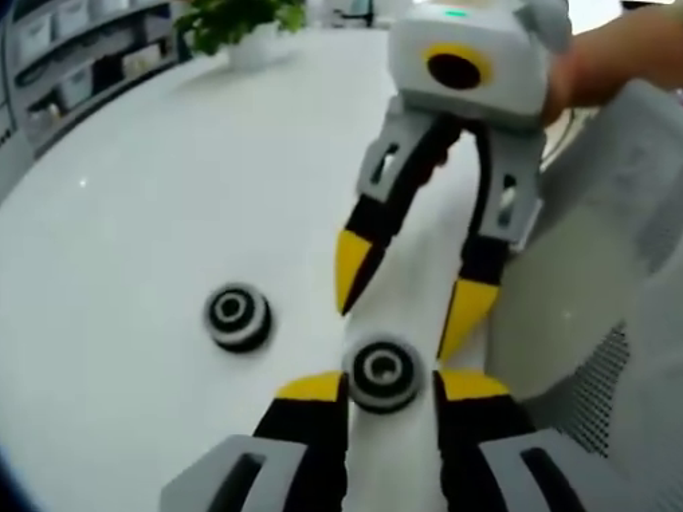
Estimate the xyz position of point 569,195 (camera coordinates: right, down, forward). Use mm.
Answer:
(180, -47, 170)

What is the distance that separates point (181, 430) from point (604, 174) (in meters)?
0.337

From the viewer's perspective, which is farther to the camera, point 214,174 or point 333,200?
point 214,174

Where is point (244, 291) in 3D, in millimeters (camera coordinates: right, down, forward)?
(-62, 23, 173)

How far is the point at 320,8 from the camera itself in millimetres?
3119

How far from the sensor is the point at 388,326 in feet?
0.575

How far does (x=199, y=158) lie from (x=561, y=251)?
401 millimetres

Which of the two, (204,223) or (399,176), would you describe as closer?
(399,176)

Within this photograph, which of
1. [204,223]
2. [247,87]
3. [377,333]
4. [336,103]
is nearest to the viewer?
[377,333]

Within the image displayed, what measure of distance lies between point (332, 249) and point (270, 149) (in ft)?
0.589

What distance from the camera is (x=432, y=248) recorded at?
21.5 centimetres

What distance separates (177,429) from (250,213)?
0.185m

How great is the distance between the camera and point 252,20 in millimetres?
504

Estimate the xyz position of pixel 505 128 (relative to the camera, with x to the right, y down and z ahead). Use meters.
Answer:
(0.082, -0.065, 0.117)

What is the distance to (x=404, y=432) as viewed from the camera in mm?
132

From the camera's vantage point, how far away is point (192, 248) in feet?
0.726

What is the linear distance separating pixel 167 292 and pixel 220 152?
20.6cm

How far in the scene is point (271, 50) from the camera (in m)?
0.624

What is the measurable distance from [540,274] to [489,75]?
6.79 inches

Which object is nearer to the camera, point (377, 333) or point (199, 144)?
point (377, 333)

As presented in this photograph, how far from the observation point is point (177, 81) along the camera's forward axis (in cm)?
66.7

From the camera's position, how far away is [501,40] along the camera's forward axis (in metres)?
0.067

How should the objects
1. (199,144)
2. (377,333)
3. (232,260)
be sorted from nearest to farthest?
(377,333), (232,260), (199,144)
